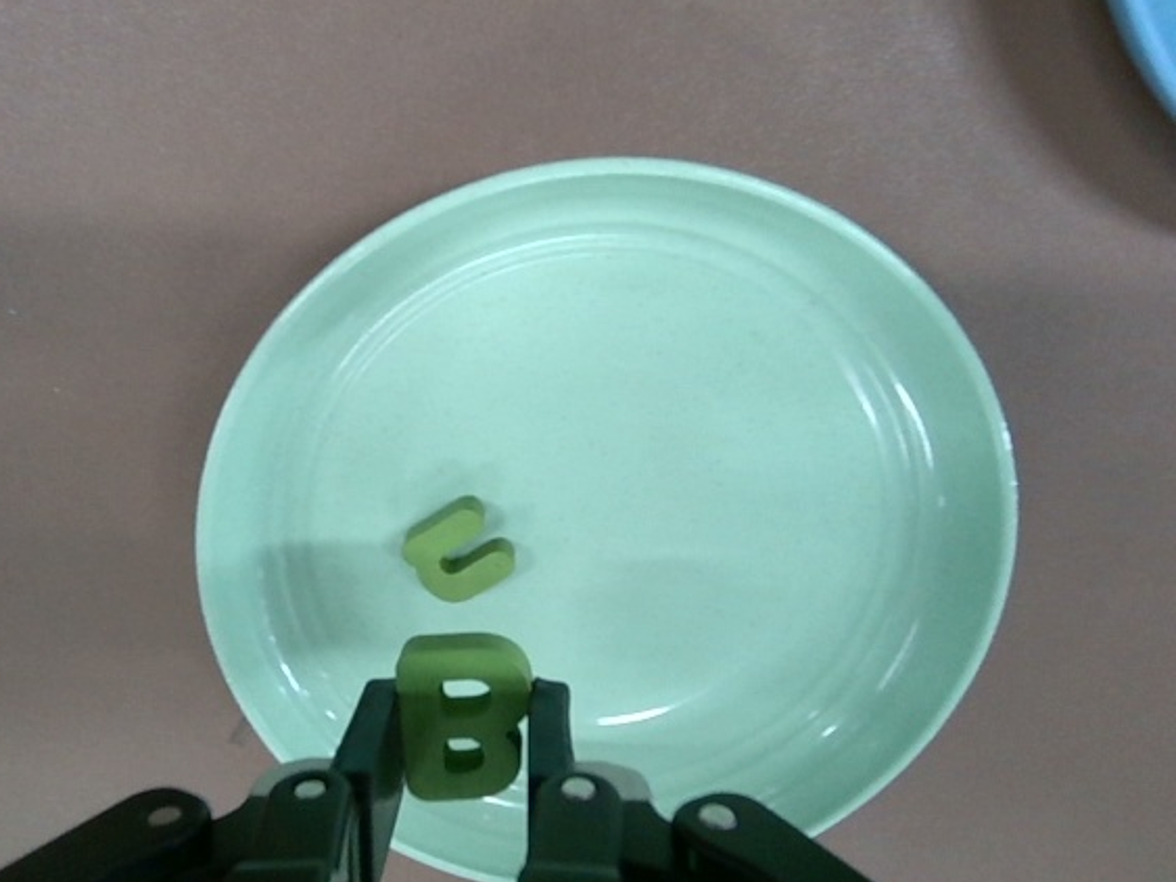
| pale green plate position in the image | (844, 358) |
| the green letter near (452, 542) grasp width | 21 mm |
